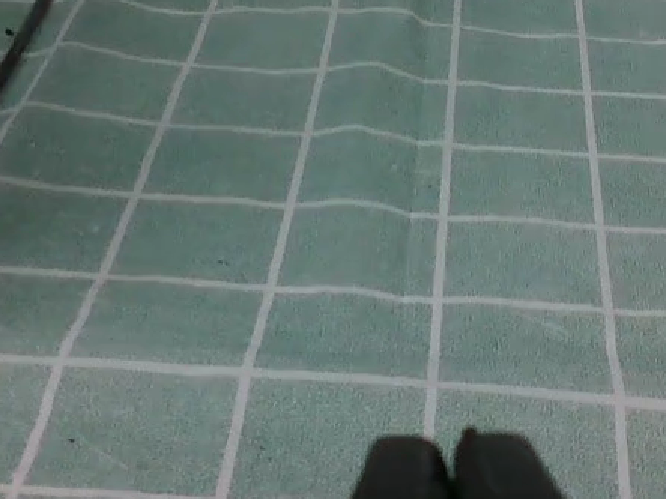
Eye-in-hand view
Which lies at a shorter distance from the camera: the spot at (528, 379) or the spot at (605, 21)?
spot at (528, 379)
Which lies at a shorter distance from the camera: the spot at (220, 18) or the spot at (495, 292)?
spot at (495, 292)
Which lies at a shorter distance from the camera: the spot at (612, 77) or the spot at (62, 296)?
spot at (62, 296)
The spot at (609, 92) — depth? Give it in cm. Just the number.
48.1
